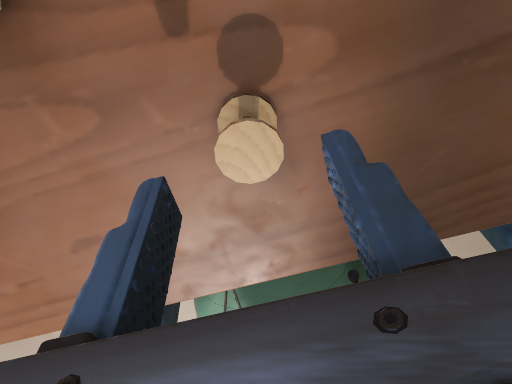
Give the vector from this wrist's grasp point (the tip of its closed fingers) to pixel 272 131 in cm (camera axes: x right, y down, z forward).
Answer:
(1.0, -2.0, 1.5)

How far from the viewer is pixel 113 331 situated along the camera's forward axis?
0.292 ft

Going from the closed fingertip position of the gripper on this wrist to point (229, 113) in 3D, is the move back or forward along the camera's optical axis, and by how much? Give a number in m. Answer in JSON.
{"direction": "forward", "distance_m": 0.044}

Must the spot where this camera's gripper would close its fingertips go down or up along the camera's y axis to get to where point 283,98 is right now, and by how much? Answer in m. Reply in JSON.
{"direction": "up", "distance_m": 0.040}

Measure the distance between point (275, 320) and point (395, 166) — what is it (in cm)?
17.6

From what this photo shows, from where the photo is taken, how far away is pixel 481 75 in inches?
7.69

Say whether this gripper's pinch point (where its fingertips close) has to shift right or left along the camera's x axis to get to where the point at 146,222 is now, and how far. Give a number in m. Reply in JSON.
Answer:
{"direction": "left", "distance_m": 0.031}

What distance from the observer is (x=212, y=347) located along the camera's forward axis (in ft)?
0.202

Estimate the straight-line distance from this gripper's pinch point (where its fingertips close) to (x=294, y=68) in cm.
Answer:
6.8

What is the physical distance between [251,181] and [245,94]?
0.145 feet

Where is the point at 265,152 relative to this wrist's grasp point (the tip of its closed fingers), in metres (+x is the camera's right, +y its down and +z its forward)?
(0.007, -0.011, 0.020)

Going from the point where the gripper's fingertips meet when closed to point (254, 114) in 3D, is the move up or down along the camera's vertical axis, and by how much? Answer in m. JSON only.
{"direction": "up", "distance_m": 0.032}

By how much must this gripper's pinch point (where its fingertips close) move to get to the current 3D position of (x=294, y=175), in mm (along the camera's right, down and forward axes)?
(24, -4, 68)

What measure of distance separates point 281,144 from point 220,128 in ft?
0.141

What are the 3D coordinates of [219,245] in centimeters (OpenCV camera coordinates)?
(-2.2, 3.2, 24.3)

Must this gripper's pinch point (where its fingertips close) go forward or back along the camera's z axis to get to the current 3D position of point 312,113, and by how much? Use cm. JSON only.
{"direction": "forward", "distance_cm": 4.9}

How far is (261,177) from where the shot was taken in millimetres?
178

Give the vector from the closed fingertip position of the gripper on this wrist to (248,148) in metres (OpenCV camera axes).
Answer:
(0.000, -0.013, 0.018)

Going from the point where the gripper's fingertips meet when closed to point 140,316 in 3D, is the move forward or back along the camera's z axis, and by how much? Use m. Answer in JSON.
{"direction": "back", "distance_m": 0.050}

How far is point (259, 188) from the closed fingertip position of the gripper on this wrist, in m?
0.071
